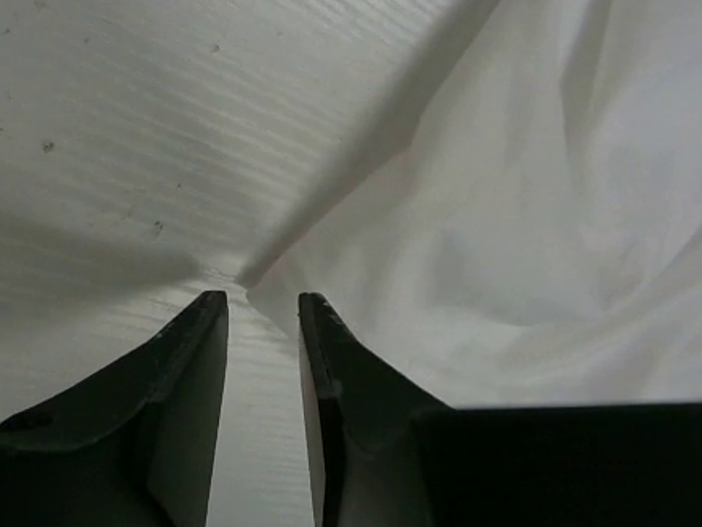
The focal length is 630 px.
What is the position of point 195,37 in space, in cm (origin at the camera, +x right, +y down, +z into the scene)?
(-3.4, -5.0, 13.2)

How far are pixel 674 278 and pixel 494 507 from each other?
252 mm

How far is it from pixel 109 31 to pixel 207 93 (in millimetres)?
25

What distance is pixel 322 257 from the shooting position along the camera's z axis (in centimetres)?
17.4

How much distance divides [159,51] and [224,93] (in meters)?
0.018

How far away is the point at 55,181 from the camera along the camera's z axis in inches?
5.15

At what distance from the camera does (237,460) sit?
0.628ft

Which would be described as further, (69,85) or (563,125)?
(563,125)

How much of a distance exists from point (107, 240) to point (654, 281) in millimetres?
202

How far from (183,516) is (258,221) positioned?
81mm

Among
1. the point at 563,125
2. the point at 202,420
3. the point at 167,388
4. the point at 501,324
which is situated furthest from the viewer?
the point at 501,324

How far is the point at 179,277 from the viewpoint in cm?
15.6

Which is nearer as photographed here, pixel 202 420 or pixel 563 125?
pixel 202 420

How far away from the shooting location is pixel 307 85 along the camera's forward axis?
0.150 meters

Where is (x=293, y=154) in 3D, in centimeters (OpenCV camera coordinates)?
(-1.5, -2.8, 15.6)

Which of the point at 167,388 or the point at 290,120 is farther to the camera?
the point at 290,120

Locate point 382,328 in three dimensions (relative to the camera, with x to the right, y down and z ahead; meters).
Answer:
(0.009, 0.020, 0.196)

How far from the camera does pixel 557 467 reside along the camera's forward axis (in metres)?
0.033

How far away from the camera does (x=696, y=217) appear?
0.803ft

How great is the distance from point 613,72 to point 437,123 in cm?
6.3

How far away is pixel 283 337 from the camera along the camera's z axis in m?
0.180

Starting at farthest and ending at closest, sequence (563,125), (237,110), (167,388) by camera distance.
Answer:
(563,125) → (237,110) → (167,388)

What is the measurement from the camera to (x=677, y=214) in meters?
0.238
